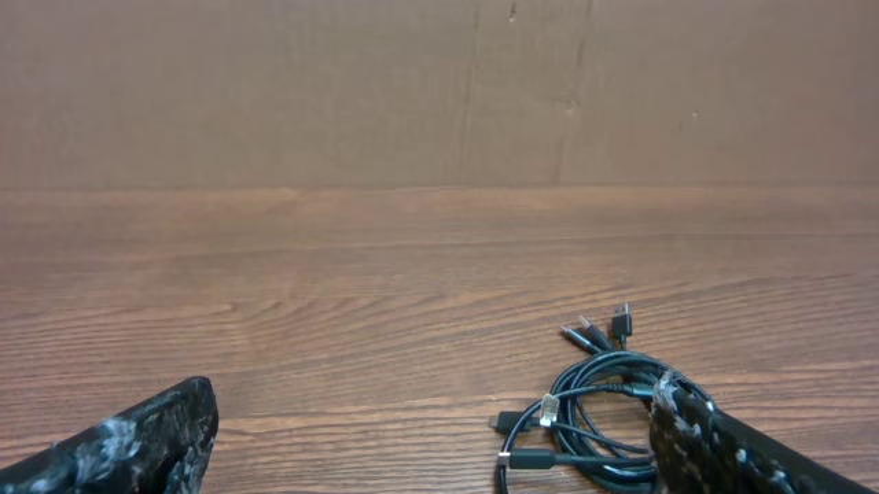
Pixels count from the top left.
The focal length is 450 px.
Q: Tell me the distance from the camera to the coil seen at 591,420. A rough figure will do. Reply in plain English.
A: Depth: 29 centimeters.
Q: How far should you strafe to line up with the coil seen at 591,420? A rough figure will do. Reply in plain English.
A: Best guess: 10 centimeters to the right.
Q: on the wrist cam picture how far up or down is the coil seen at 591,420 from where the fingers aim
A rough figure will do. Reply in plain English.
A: You need 16 centimeters down.
